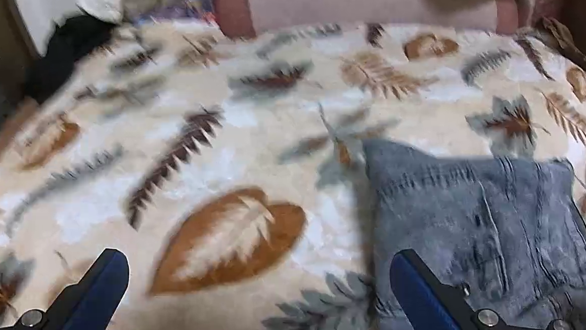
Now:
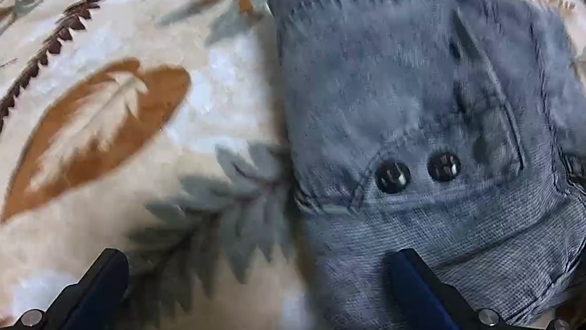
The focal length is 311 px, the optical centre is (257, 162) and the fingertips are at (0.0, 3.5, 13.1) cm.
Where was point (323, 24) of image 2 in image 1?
[404, 204]
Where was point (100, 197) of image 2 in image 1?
[242, 294]
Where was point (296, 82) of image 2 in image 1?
[383, 242]
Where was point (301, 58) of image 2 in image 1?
[389, 227]
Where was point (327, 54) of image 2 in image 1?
[404, 225]
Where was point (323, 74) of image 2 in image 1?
[400, 238]
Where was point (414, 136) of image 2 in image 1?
[446, 274]
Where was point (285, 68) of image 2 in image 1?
[378, 230]
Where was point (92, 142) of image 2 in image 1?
[233, 253]
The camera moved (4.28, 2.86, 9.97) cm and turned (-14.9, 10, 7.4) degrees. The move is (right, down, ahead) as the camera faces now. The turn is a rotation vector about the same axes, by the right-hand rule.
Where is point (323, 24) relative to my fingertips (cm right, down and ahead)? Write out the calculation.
In image 1: (404, 204)
Lens distortion: too large to triangulate
Depth by eye: about 14.1 cm
Right of the camera: about 3.3 cm
Down from the camera: about -6.9 cm
Offset = (right, down, depth) - fingertips = (3.3, -6.9, 14.1) - (0.0, 3.5, 13.1) = (3.3, -10.4, 1.0) cm
If I closed now, would that point be between the fingertips? no
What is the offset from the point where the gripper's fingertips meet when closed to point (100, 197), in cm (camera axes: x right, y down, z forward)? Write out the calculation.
In image 1: (242, 294)
Lens distortion: too large to triangulate
Depth by eye: about 16.1 cm
Right of the camera: about -9.0 cm
Down from the camera: about 2.0 cm
Offset = (right, down, depth) - fingertips = (-9.0, 2.0, 16.1) - (0.0, 3.5, 13.1) = (-9.0, -1.5, 3.0) cm
If I closed now, would that point be between the fingertips? no
